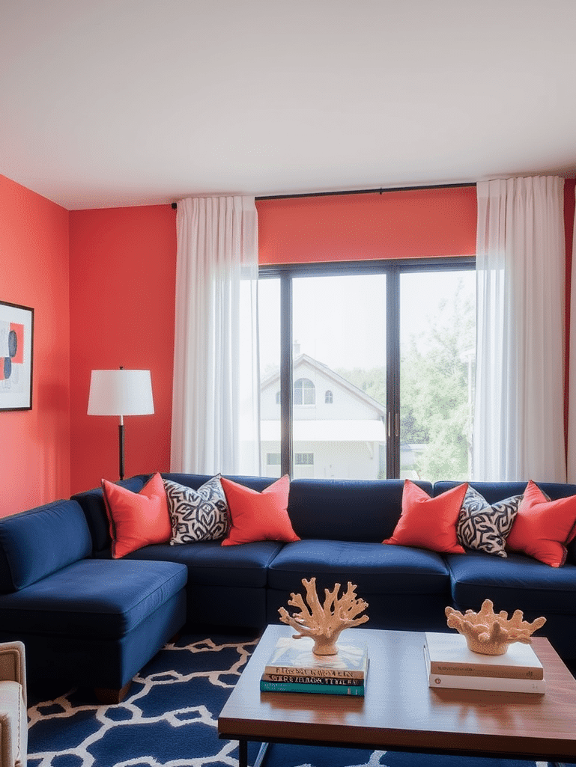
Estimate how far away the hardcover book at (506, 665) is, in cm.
200.2
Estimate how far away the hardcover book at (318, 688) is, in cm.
197.4
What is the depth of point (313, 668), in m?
2.047
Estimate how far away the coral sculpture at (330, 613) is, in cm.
213.1
